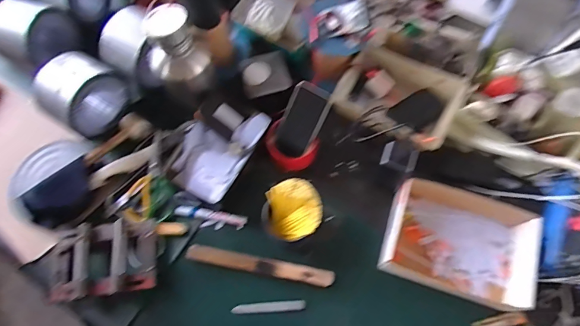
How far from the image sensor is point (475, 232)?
0.741 meters

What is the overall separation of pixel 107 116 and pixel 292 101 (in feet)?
1.433

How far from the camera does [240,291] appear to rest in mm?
719

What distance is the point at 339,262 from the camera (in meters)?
0.745

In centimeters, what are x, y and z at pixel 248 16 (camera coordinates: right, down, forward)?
(-10.0, -34.8, 88.0)

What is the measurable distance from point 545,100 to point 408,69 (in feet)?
0.895

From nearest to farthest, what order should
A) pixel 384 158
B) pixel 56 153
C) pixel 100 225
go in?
pixel 384 158
pixel 100 225
pixel 56 153

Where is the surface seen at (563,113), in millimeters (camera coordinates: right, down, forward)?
(507, -92, 687)

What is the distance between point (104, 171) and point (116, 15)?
12.75 inches

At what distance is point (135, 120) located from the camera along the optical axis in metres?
0.791

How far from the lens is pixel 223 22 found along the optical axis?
84.9cm

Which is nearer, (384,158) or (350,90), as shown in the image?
(384,158)

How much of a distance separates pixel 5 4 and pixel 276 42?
57.0cm

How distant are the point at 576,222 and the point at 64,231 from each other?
97.2cm

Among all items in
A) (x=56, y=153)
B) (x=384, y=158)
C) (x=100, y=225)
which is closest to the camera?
(x=384, y=158)

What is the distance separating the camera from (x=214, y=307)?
716mm

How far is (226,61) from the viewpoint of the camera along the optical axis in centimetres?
81.2

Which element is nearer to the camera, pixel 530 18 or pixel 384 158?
pixel 384 158

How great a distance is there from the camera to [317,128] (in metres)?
0.753

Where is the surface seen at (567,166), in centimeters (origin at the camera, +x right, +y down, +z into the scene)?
(51.4, 0.7, 68.6)

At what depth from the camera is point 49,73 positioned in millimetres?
727

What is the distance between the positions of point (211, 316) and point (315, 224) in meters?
0.277
